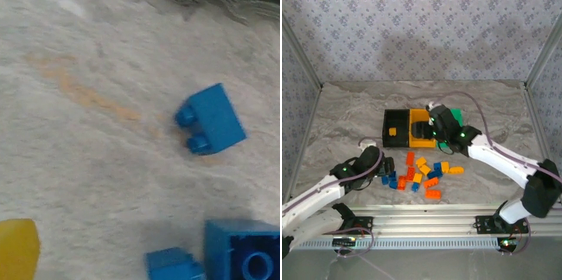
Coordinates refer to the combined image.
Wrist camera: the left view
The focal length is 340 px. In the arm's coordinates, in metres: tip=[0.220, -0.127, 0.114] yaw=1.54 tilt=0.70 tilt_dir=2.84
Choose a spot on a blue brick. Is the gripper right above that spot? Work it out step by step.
Blue brick: pixel (249, 265)
Going straight down, the gripper lands at: (151, 213)
Offset right in the picture ≈ 0.043 m
Offset up in the picture ≈ -0.022 m
Picture right, in the arm's axes = (cos(yaw), sin(yaw)) = (cos(1.54), sin(1.54)) = (0.031, 1.000)
Picture up, in the arm's axes = (-sin(yaw), cos(yaw)) = (-1.000, 0.031)
Move = offset right × picture right + offset up × picture up = 0.043 × (0.031, 1.000) + (-0.022) × (-1.000, 0.031) = (0.023, 0.042) m
New position = tip + move = (0.220, -0.127) + (0.023, 0.042) = (0.243, -0.085) m
Length of the move = √(0.023² + 0.042²) = 0.048 m
Lined up (within 0.02 m)? 0.048 ≥ 0.02, so no
